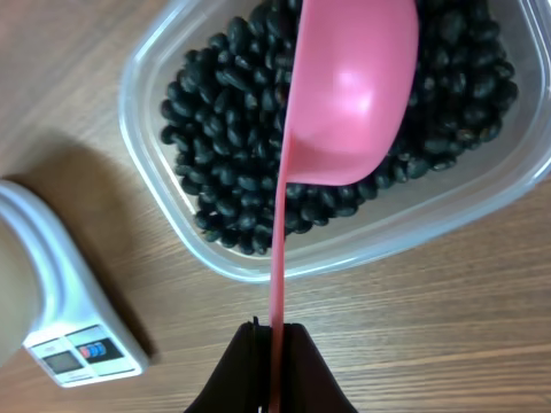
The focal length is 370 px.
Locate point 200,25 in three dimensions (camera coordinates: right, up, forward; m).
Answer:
(-0.030, 0.071, 0.145)

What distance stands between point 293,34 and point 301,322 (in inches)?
7.31

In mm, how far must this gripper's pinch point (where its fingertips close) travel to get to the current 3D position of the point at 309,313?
163

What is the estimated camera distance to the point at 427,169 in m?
0.148

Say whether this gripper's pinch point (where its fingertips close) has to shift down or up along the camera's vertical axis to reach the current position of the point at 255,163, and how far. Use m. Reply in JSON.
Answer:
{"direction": "up", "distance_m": 0.054}

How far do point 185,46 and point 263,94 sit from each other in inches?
1.49

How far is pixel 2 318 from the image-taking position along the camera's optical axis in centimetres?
27.0

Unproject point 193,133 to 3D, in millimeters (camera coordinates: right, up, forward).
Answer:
(-37, 33, 167)

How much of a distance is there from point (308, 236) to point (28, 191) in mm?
278

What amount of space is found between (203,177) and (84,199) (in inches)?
7.38

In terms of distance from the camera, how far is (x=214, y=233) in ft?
0.566

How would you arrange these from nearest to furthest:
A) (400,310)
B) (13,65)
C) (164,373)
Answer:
(400,310), (13,65), (164,373)

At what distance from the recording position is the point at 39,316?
1.036 ft

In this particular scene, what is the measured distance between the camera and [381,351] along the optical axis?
0.238m

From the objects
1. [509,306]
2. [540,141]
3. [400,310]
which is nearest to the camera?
[540,141]

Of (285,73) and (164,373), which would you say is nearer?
(285,73)

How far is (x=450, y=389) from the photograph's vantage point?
0.227m

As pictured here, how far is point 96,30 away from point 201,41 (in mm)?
133

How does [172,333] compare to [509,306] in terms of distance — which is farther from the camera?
[172,333]

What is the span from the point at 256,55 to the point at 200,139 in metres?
0.043

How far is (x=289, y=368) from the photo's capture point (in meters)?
0.072

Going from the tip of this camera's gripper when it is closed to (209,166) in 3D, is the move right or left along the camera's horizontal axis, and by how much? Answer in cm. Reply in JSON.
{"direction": "left", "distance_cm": 2.9}

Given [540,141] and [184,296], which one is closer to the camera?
[540,141]

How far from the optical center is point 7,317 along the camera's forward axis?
0.273 m

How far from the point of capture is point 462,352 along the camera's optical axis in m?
0.216

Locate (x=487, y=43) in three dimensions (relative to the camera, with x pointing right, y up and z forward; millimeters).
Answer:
(75, 58, 131)

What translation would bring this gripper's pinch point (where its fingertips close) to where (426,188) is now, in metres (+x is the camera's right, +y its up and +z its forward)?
(0.062, 0.042, 0.056)
